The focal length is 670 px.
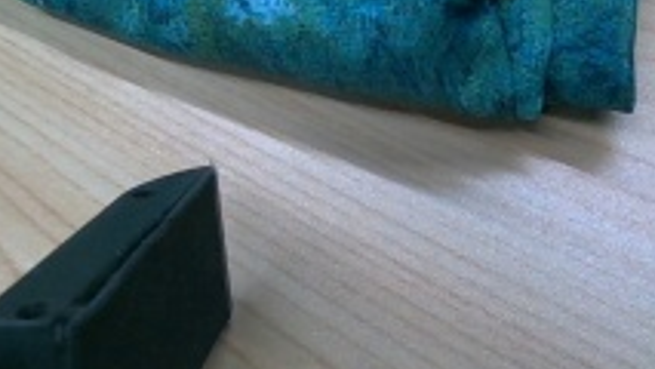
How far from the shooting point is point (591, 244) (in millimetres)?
100

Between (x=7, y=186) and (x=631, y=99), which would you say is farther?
(x=7, y=186)

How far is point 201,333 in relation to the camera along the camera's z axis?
8.5 cm

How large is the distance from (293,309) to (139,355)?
3.6 cm

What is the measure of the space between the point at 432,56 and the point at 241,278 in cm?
4.5

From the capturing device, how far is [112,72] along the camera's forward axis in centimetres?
12.9

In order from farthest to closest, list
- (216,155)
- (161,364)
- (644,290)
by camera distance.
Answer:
(216,155)
(644,290)
(161,364)

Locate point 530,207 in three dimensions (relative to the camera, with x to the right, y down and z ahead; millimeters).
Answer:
(33, 4, 104)

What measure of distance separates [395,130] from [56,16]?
7.1 cm

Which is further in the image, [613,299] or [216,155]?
[216,155]

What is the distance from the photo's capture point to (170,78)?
0.13 metres

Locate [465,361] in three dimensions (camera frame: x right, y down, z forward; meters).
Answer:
(0.020, 0.026, 0.096)

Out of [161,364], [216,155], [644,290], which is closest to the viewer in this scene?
[161,364]

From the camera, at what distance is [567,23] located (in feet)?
0.31

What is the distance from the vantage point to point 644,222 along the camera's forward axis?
10.0cm

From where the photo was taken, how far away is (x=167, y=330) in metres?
0.08

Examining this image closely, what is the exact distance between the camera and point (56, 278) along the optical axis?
0.221 feet

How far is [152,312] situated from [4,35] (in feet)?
0.29

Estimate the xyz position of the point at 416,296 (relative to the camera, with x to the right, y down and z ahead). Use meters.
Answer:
(0.014, 0.017, 0.102)

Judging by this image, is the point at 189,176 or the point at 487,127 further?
the point at 487,127

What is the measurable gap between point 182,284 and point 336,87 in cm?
4.6

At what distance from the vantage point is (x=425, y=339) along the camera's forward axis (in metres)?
0.10
